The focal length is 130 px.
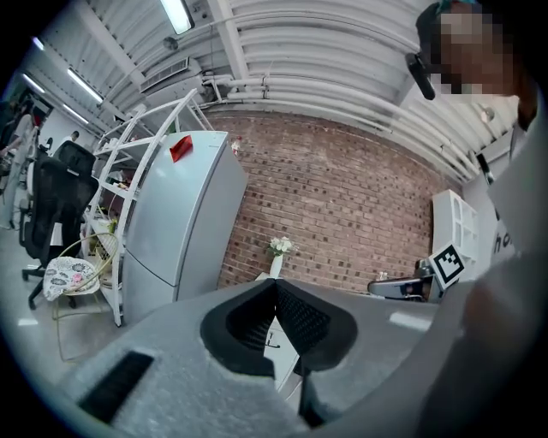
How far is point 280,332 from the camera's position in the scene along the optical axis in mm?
464

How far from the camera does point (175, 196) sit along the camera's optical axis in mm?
564

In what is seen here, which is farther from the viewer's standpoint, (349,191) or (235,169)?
(349,191)

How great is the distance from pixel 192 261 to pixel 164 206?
1.079ft

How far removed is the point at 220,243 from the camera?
3.000 feet

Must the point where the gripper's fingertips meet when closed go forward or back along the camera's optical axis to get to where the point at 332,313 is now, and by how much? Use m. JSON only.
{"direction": "back", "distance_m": 0.059}

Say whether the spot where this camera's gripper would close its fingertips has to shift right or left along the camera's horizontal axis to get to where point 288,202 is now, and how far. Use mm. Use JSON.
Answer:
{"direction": "right", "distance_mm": 132}

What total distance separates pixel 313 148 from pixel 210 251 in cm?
134.5

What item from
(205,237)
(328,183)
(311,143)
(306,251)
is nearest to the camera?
(205,237)

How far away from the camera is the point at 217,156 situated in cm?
60.9

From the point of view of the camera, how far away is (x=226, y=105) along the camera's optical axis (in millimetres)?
1516

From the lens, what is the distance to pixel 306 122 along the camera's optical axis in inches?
51.78

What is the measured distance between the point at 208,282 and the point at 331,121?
2096 mm

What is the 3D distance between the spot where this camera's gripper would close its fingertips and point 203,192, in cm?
61.5

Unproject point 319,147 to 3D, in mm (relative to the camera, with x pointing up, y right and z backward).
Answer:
(724, 491, -1229)

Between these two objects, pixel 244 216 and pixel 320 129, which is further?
pixel 320 129

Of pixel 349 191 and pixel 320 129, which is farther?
pixel 320 129

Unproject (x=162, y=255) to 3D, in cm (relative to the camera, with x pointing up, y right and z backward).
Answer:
(-19.8, -55.3, -51.2)

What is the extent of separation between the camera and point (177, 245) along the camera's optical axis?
51.6 cm

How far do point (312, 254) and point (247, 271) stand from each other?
586mm

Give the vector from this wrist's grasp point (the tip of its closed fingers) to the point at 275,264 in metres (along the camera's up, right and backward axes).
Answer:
(-0.332, 0.007, -0.866)

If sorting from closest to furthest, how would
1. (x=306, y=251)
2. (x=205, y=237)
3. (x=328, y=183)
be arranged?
(x=205, y=237) → (x=306, y=251) → (x=328, y=183)

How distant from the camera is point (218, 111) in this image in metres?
1.515

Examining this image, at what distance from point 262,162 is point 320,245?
96.6cm

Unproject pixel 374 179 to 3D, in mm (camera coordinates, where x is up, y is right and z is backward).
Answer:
(381, 1047, -1110)

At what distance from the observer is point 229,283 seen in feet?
3.444

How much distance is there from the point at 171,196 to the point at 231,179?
397 mm
